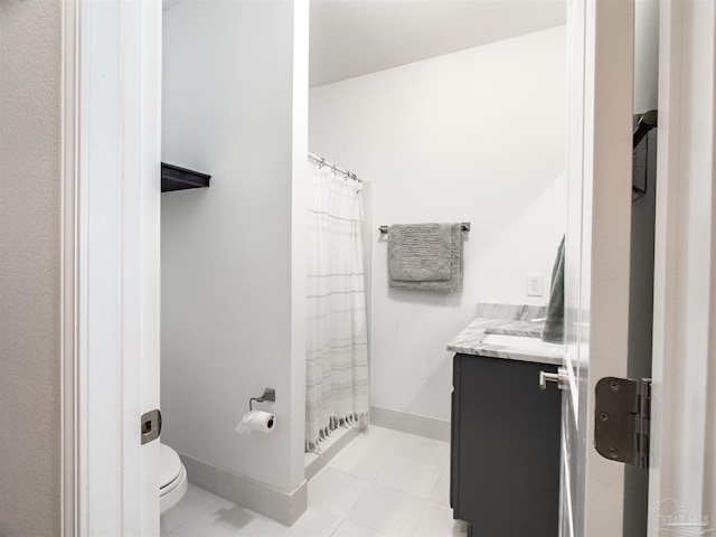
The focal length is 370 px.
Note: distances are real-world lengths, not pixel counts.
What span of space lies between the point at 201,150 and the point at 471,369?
159 centimetres

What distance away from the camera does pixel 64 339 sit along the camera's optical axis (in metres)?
0.56

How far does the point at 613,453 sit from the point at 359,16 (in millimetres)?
2224

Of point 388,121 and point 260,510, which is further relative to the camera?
point 388,121

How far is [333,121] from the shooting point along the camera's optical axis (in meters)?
2.66

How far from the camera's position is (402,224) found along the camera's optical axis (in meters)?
2.40

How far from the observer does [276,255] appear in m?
1.61

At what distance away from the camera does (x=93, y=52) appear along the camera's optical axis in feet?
1.85

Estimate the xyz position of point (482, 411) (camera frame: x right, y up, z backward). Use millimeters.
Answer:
(465, -532, -1364)

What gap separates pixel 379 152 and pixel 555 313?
1.66 m

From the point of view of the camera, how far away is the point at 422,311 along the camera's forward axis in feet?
7.85

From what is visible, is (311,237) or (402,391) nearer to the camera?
(311,237)

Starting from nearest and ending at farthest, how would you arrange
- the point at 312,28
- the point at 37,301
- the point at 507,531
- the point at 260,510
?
the point at 37,301 < the point at 507,531 < the point at 260,510 < the point at 312,28

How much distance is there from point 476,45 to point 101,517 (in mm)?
2644

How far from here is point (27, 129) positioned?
0.64m

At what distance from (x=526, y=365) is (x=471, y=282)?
1021 millimetres

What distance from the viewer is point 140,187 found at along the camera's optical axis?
61 centimetres

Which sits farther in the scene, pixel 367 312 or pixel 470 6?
pixel 367 312

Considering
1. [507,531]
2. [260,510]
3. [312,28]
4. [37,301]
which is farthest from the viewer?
[312,28]

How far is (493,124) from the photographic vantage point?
86.6 inches

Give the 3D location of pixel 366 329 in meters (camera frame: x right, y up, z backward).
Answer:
(0.06, -0.42, -2.50)

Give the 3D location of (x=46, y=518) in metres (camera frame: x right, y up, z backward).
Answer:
(-0.52, -0.42, -0.61)

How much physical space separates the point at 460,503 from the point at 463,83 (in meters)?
2.25
